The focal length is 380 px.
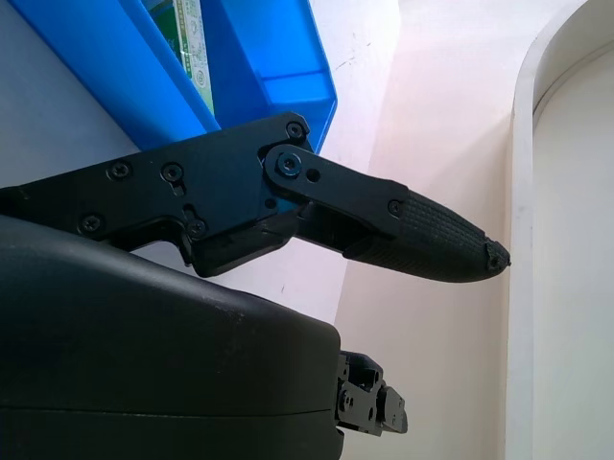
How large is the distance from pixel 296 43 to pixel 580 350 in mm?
425

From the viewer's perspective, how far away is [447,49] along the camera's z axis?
63.3 centimetres

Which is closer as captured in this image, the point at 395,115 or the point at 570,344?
the point at 570,344

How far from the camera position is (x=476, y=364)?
0.44 m

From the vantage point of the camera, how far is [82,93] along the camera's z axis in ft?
0.66

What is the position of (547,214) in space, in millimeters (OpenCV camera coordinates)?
(290, -21, 467)

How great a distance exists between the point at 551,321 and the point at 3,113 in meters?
0.51

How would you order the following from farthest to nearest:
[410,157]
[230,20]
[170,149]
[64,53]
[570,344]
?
[410,157]
[570,344]
[230,20]
[64,53]
[170,149]

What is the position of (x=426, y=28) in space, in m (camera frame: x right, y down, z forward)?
(0.199, -0.362, 0.667)

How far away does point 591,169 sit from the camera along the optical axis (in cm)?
46.3

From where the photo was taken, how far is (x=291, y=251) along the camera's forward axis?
402 mm

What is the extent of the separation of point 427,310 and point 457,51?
437 mm

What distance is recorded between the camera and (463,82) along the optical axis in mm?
598

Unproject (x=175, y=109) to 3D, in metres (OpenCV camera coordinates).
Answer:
(-0.072, -0.062, 0.192)

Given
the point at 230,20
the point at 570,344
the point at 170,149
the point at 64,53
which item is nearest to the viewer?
the point at 170,149

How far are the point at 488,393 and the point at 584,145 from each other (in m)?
0.33

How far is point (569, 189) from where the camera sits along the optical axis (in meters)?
0.47

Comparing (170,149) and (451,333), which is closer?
(170,149)

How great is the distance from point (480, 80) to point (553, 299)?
0.35m

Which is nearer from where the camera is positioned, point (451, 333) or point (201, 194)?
point (201, 194)

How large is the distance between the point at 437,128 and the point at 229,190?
56.7cm

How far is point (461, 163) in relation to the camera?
552 mm

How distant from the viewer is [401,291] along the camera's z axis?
0.50 m
